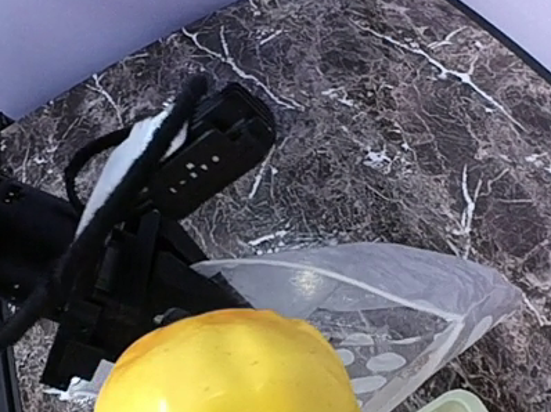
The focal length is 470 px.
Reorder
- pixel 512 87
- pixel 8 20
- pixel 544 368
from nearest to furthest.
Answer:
pixel 544 368, pixel 512 87, pixel 8 20

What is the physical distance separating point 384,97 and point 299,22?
197 millimetres

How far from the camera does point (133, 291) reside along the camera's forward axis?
0.584 ft

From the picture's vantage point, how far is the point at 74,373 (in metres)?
0.181

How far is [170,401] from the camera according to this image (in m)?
0.067

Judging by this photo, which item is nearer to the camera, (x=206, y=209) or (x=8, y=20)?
(x=206, y=209)

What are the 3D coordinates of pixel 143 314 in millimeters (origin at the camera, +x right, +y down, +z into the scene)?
(-57, 47, 197)

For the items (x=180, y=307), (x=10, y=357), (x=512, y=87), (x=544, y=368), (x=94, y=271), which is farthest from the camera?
(x=512, y=87)

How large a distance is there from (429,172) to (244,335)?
434 millimetres

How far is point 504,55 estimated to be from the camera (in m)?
0.535

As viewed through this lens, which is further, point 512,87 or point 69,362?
point 512,87

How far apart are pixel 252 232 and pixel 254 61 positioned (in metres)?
0.266

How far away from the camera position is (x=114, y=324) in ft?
0.557

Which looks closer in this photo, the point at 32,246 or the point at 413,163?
the point at 32,246

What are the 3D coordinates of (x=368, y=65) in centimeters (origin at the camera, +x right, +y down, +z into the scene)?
(12.0, -17.5, 57.4)

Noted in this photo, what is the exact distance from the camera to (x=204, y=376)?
6.9 cm

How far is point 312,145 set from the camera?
1.725ft

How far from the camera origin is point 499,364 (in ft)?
1.179

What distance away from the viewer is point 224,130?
164 millimetres

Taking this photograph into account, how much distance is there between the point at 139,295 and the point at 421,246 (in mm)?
319

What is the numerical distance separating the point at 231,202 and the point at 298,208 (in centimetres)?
7.4

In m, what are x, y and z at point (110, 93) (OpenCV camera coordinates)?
(-0.245, -0.170, 0.665)

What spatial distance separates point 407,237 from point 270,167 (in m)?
0.169
